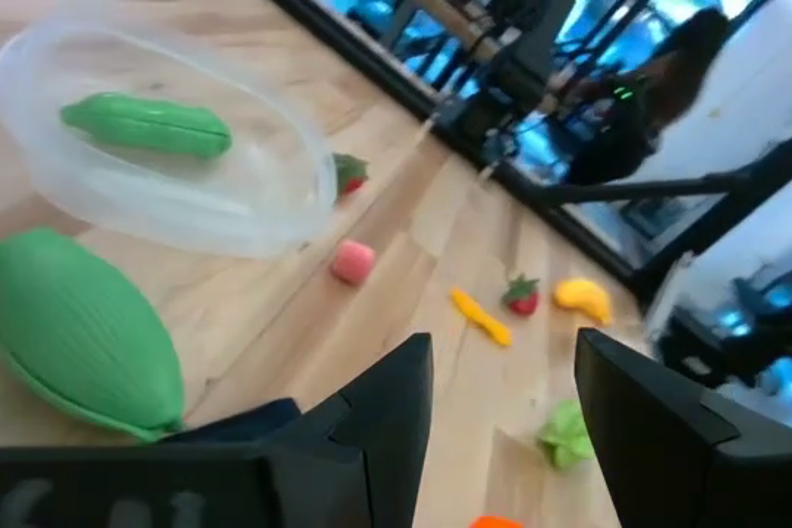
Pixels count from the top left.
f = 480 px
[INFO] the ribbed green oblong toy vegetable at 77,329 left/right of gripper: left
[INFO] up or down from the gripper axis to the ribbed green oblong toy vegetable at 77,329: down
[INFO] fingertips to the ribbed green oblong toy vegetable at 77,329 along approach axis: 5 cm
